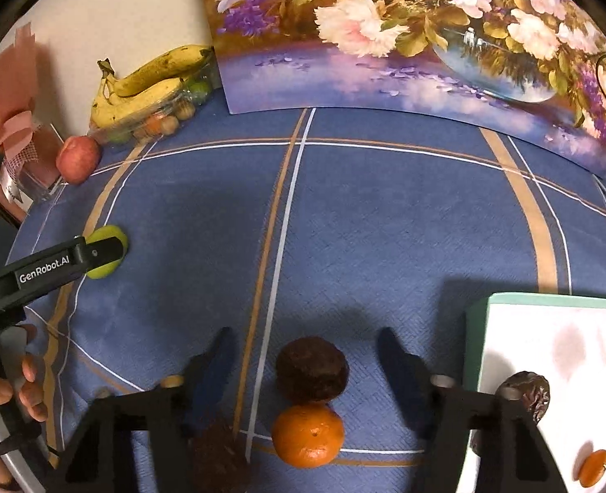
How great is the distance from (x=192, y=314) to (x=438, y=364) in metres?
0.16

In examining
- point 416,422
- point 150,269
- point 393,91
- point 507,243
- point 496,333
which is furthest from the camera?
point 393,91

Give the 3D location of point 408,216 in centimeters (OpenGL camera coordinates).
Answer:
(7.3, 2.2, -16.4)

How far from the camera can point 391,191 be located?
6.93 inches

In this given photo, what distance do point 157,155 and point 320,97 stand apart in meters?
0.20

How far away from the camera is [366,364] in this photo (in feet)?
0.41

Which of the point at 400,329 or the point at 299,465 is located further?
the point at 400,329

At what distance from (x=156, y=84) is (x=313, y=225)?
0.901ft

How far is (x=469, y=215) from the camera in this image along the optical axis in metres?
0.16

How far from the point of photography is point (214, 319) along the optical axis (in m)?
0.15

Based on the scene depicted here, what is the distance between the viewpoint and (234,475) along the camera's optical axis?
8.3 cm

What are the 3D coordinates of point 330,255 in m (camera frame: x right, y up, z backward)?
(0.017, -0.005, -0.158)

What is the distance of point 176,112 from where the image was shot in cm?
25.8

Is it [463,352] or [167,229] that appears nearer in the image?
[463,352]

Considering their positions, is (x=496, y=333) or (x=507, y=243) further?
(x=507, y=243)

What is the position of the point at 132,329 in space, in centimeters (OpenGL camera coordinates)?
(-12.8, -5.9, -15.0)

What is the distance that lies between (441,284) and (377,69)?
0.698 feet

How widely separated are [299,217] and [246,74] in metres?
0.19

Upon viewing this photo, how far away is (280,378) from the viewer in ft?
0.35

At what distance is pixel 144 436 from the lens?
0.11 meters

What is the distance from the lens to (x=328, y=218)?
171mm

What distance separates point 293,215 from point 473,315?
13.3 centimetres

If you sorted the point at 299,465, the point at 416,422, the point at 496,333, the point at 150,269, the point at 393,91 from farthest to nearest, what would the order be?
the point at 393,91 > the point at 150,269 > the point at 496,333 > the point at 299,465 > the point at 416,422
